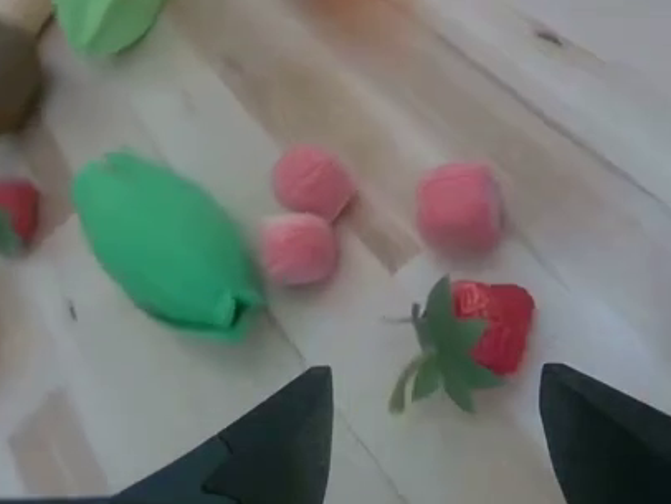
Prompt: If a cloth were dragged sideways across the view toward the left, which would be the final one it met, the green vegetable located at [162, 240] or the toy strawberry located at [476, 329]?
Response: The green vegetable

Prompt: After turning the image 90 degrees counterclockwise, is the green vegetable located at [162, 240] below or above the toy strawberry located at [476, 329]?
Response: Below

